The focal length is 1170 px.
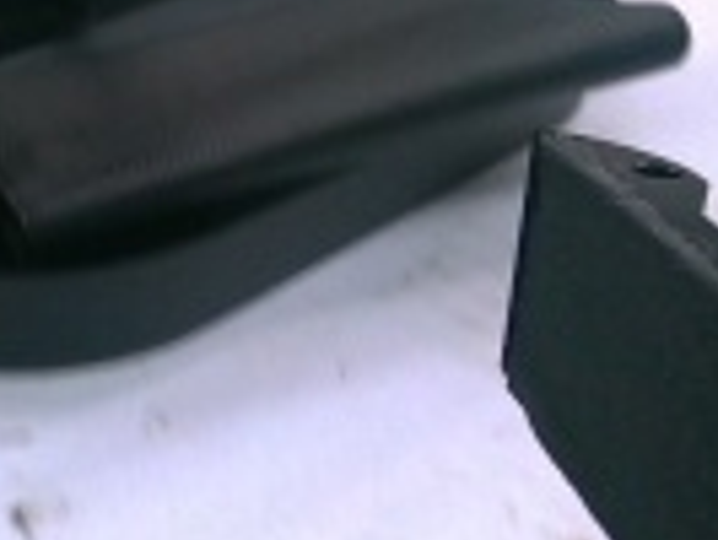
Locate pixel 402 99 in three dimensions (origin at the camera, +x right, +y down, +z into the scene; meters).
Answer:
(0.010, -0.043, 0.303)

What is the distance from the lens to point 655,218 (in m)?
0.10

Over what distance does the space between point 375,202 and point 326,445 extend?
77 mm

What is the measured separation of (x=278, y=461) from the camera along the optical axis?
257 mm

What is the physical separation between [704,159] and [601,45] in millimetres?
66

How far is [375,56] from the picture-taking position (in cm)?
32.3

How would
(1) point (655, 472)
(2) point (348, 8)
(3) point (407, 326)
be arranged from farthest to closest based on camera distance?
(2) point (348, 8) → (3) point (407, 326) → (1) point (655, 472)

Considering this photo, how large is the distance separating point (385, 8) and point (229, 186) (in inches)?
4.49

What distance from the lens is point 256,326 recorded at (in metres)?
0.29

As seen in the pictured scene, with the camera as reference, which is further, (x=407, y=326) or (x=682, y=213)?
(x=407, y=326)

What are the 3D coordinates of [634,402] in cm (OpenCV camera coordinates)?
(2.0, 1.0, 9.8)

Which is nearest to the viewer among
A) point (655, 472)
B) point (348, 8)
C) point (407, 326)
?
point (655, 472)

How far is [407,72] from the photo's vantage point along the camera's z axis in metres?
0.31

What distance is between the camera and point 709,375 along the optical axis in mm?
88

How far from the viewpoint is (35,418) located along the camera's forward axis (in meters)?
0.25

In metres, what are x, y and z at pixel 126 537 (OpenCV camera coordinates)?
(-0.046, 0.054, 0.234)

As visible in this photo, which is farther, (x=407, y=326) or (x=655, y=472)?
(x=407, y=326)

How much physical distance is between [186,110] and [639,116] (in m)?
0.17

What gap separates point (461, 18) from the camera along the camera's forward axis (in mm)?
348

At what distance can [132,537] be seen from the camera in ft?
0.77

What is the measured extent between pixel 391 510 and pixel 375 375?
0.04 m

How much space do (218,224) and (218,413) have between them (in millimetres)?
45
